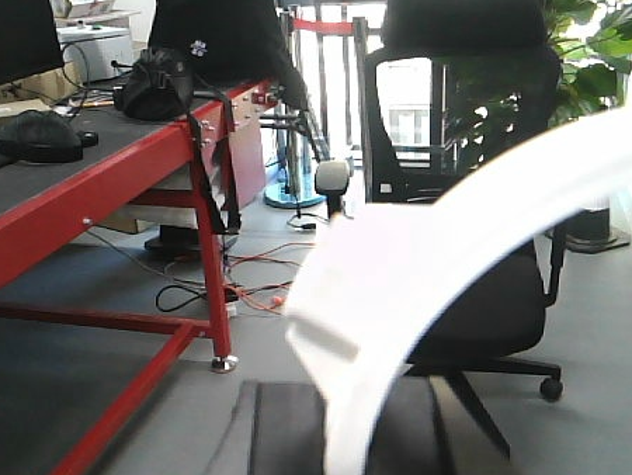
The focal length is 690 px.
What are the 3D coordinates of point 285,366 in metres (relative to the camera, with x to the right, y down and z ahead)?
(-0.090, 0.382, 2.056)

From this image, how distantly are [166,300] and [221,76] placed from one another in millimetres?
808

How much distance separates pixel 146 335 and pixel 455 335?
1.197 meters

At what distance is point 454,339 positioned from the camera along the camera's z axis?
4.696ft

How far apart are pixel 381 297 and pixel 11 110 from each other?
1818 millimetres

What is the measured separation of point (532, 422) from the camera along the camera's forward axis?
1743 millimetres

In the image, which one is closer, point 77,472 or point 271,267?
point 77,472

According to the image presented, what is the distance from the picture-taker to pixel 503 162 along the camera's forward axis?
0.103m

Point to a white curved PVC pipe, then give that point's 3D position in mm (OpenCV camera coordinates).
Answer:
(483, 208), at (22, -4, 91)

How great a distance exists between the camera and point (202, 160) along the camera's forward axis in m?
1.798

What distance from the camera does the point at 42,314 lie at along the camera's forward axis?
218.6 cm

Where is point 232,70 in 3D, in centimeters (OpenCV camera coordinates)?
(-25.8, -51.4, 215.4)

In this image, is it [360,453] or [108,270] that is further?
[108,270]

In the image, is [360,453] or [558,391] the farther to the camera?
[558,391]

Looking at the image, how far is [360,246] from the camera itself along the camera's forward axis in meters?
0.100

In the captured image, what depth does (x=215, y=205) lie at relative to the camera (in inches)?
73.29

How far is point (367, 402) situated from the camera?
86 mm

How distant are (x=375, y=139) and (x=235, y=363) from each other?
78.8cm
